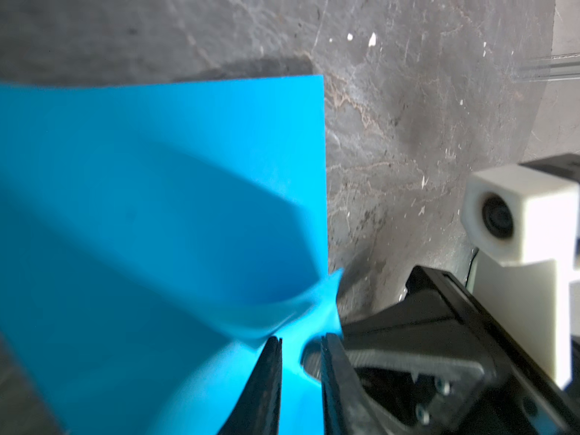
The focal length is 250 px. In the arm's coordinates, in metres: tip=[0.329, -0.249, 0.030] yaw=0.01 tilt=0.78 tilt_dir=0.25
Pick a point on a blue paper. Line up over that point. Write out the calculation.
Blue paper: at (201, 156)
Going straight down, the gripper lands at: (272, 329)
Error right in the picture ≈ -0.022 m
Error up in the picture ≈ 0.069 m
Picture right, in the arm's axes = (cos(yaw), sin(yaw)) = (cos(0.01), sin(0.01)) = (1.000, 0.010)
Picture up, in the arm's axes = (-sin(yaw), cos(yaw)) = (-0.010, 1.000)
Move = error right * picture right + error up * picture up = -0.022 * (1.000, 0.010) + 0.069 * (-0.010, 1.000) = (-0.023, 0.069) m
New position = tip + move = (0.329, -0.249) + (-0.023, 0.069) = (0.306, -0.180) m
Distance to move = sqrt((-0.023)^2 + 0.069^2) = 0.073 m
Lined up to begin with (within 0.02 m)? 0.073 >= 0.02, so no
